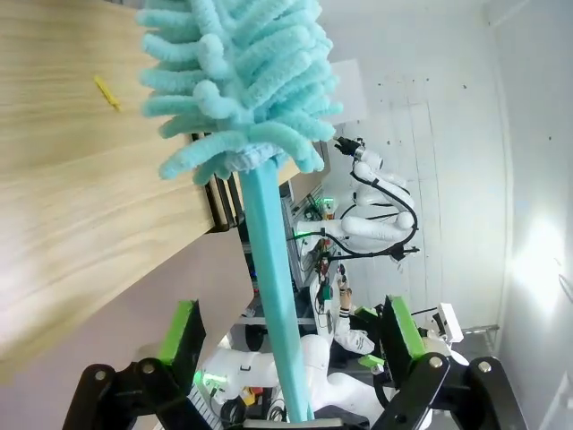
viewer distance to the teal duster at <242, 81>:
10.9 centimetres
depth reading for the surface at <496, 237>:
308.1 centimetres
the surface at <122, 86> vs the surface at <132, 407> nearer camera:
the surface at <132, 407>
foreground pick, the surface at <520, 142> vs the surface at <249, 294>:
the surface at <249, 294>
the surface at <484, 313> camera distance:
346.5 centimetres
